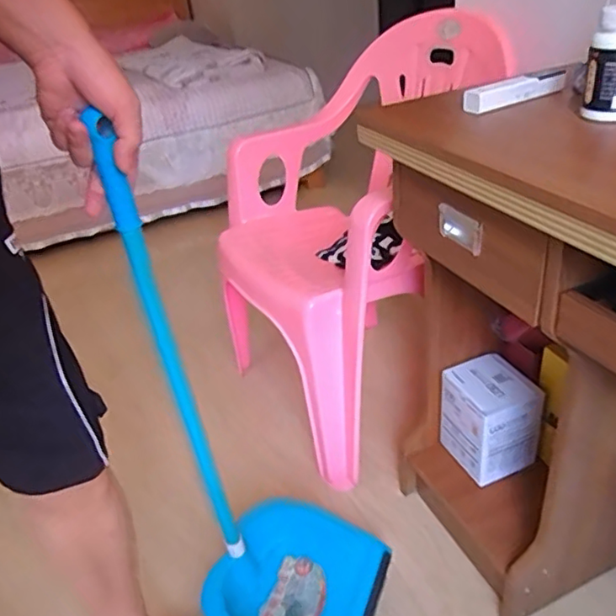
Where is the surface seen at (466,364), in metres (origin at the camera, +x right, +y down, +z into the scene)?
(0.279, 0.100, 1.022)

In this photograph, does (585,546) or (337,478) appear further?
(337,478)

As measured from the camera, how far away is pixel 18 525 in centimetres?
111.9

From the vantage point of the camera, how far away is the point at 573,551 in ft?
2.90

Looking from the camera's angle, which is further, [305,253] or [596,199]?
[305,253]

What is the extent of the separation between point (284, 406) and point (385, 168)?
596 millimetres

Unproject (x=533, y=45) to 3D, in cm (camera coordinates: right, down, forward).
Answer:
(41.5, -48.3, 106.6)

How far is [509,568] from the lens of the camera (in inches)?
34.27

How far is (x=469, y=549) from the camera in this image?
1.04 m

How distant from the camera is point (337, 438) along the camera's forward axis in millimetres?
1137

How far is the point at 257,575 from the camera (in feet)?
3.12

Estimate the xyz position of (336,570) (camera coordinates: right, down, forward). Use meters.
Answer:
(0.046, 0.429, 0.949)

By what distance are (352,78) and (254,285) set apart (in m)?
0.59

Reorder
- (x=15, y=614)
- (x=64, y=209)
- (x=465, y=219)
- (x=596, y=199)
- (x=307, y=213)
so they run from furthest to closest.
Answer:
(x=64, y=209), (x=307, y=213), (x=15, y=614), (x=465, y=219), (x=596, y=199)

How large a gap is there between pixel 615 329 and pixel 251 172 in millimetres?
944

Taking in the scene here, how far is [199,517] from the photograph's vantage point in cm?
117.7

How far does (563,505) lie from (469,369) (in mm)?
269

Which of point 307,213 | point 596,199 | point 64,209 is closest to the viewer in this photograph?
point 596,199

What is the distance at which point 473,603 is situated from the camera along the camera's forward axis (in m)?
0.95

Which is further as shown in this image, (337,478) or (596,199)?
(337,478)

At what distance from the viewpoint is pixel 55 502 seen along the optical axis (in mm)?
698

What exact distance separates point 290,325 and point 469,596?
0.55 m

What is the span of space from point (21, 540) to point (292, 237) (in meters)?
0.81
